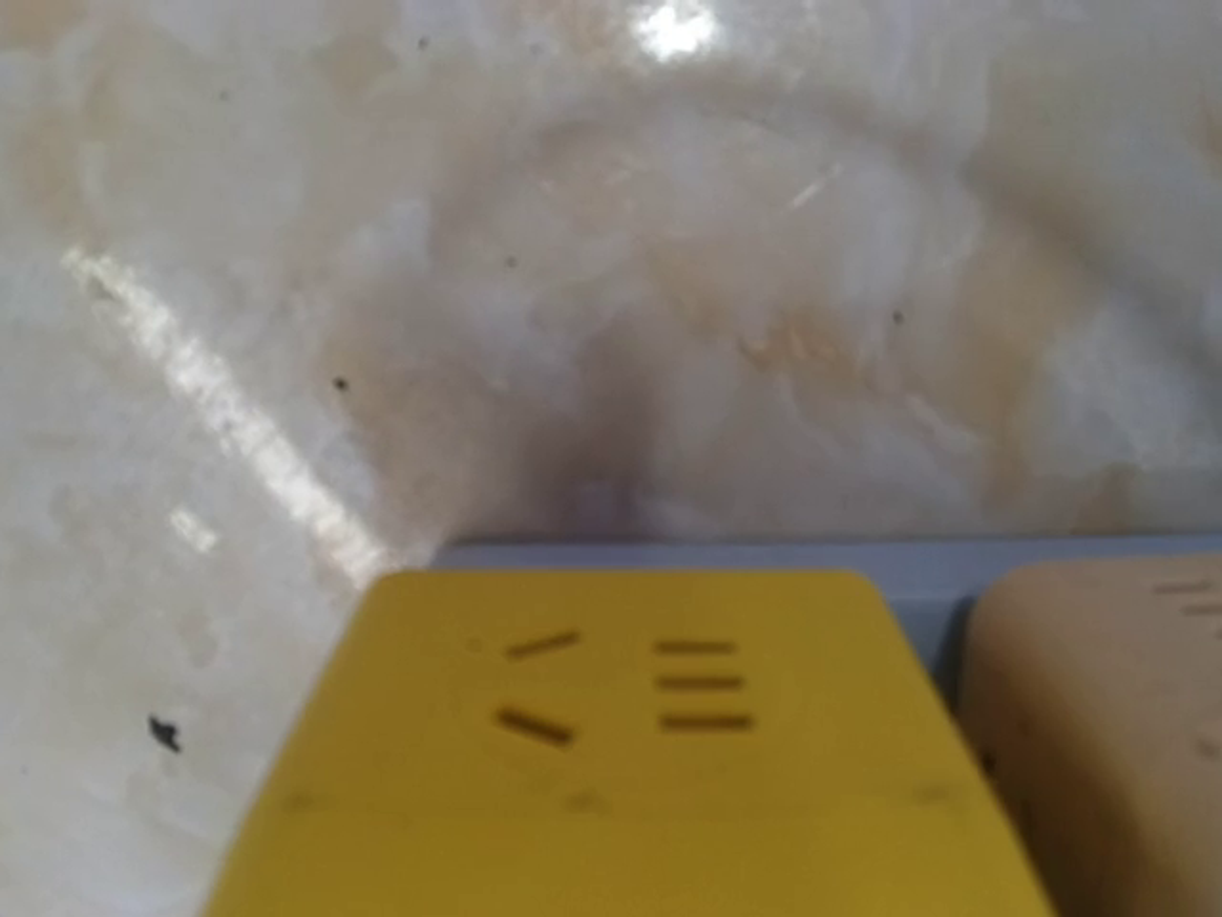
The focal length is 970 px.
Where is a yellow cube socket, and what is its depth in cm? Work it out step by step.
Location: (524, 744)
Endpoints: (289, 744), (961, 744)
Size in the image = 961 - 289 = 672 px
Physical size ≈ 5.4 cm
Distance = focal length · physical size / size in the image = 970 · 5.4 / 672 = 7.8 cm
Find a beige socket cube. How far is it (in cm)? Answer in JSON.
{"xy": [1093, 660], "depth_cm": 8.8}
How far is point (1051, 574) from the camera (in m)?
0.108
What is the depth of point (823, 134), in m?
0.129
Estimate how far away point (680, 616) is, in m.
0.095
